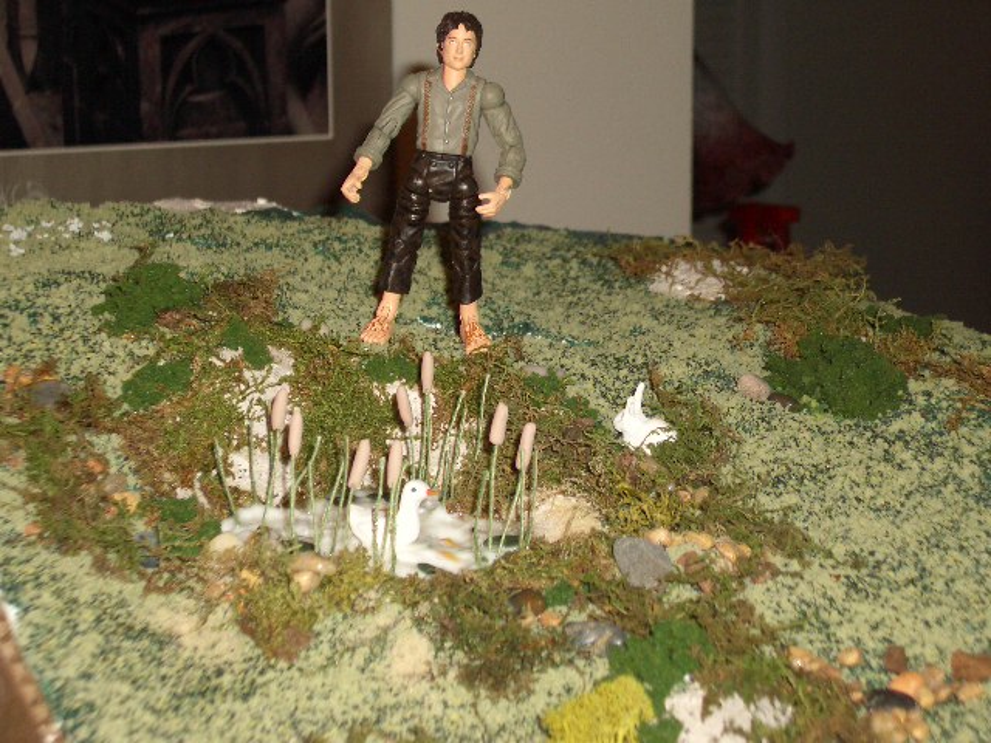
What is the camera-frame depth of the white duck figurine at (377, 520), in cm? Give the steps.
Opposite edges: (350, 528), (436, 495)
Real span across the line of sight ≈ 2.6 cm
Apparent span = √((436 - 350)² + (528 - 495)²) = 92 px
Focal length ≈ 2110 px
Distance = focal length · real span / apparent span = 2110 · 2.6 / 92 = 59.6 cm
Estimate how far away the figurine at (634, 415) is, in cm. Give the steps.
Opposite edges: (637, 384), (674, 441)
Real span across the line of sight ≈ 2.2 cm
Apparent span = √((674 - 637)² + (441 - 384)²) = 68 px
Distance = focal length · real span / apparent span = 2110 · 2.2 / 68 = 68.3 cm
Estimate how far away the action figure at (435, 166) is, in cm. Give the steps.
Opposite edges: (453, 10), (386, 343)
Real span across the line of sight ≈ 11.9 cm
Apparent span = √((453 - 386)² + (343 - 10)²) = 340 px
Distance = focal length · real span / apparent span = 2110 · 11.9 / 340 = 73.8 cm
